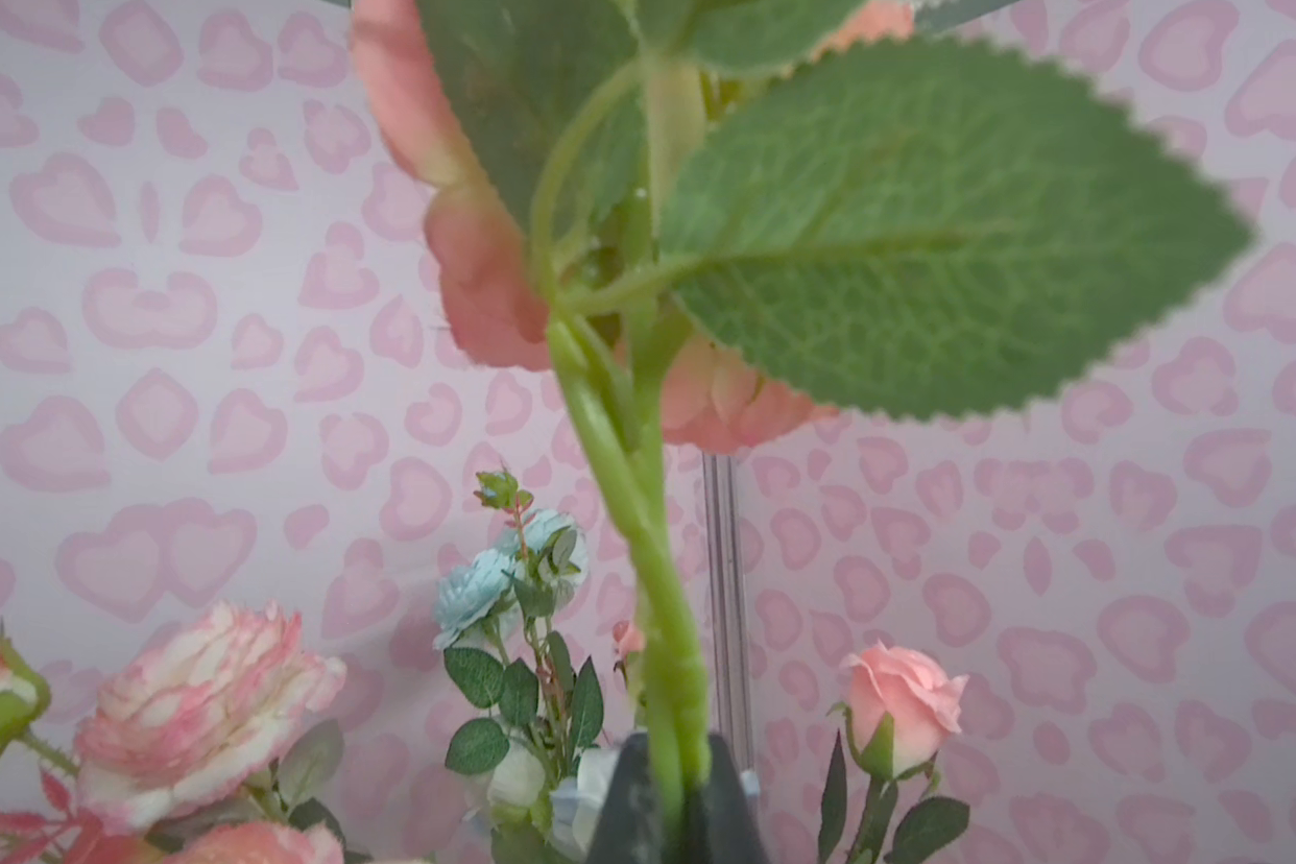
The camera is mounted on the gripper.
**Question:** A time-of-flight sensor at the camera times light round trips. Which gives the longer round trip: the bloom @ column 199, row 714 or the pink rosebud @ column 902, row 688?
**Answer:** the pink rosebud

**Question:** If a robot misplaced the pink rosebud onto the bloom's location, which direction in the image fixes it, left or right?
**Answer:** right

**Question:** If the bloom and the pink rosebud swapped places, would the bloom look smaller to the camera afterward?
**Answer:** yes

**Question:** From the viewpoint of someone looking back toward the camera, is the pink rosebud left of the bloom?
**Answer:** yes

